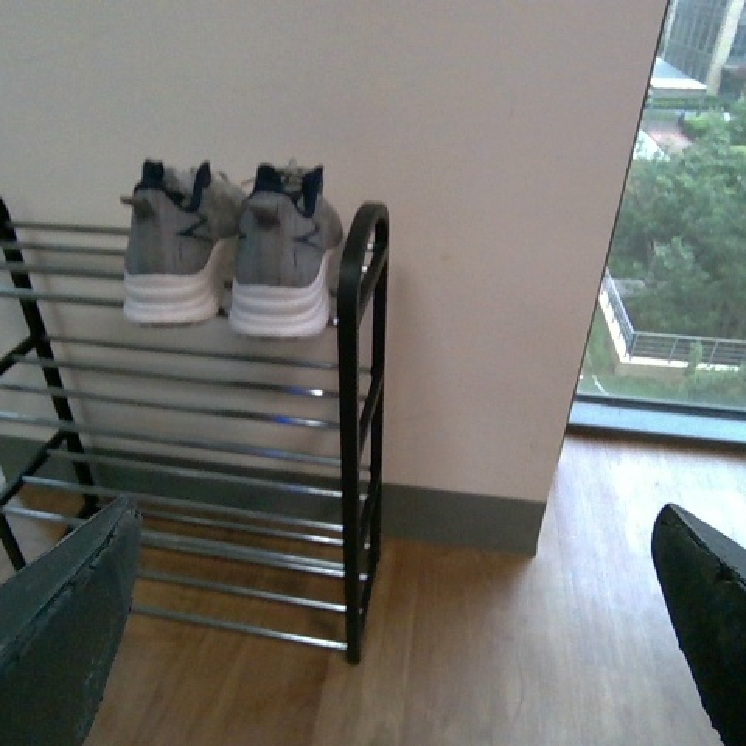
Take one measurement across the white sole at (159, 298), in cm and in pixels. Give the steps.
Real span ~ 9.3 cm
Edges: (125, 310), (219, 279)
Apparent span = sqrt((219 - 125)**2 + (310 - 279)**2) = 99 px
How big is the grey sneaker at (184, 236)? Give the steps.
Real span ~ 13.5 cm
Edges: (184, 173), (184, 322)
Apparent span = 322 - 173 = 149 px
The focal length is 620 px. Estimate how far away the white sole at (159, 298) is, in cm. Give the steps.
Distance from the camera = focal length * real span / apparent span = 620 * 9.3 / 99 = 58.2 cm
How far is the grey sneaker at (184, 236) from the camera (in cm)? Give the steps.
Distance from the camera = focal length * real span / apparent span = 620 * 13.5 / 149 = 56.2 cm
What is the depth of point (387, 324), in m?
0.710
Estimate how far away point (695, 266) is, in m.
1.115
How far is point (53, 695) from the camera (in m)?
0.075
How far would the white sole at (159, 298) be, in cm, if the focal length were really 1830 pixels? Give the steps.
Distance from the camera = focal length * real span / apparent span = 1830 * 9.3 / 99 = 171.9 cm
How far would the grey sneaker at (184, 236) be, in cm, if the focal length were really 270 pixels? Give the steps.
Distance from the camera = focal length * real span / apparent span = 270 * 13.5 / 149 = 24.5 cm
